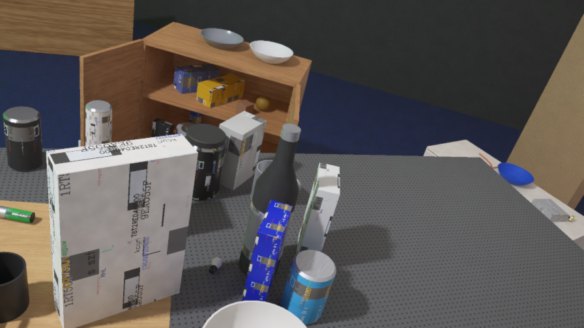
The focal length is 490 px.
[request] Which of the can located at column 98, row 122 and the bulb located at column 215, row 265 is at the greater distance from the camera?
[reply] the can
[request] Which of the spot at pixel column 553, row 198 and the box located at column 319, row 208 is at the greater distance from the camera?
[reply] the spot at pixel column 553, row 198
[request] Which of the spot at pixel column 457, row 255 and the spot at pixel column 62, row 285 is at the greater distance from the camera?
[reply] the spot at pixel column 457, row 255
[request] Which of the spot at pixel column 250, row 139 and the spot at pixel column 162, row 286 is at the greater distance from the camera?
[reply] the spot at pixel column 250, row 139
